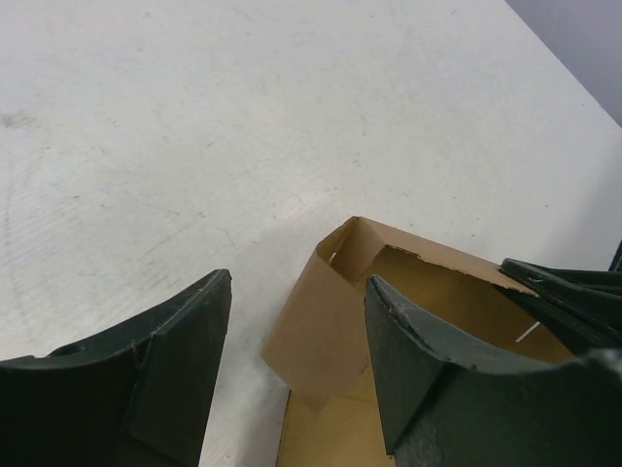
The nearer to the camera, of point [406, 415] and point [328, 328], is point [406, 415].
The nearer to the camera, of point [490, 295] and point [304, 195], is point [490, 295].
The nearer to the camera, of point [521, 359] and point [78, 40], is point [521, 359].
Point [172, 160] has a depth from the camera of 282 mm.
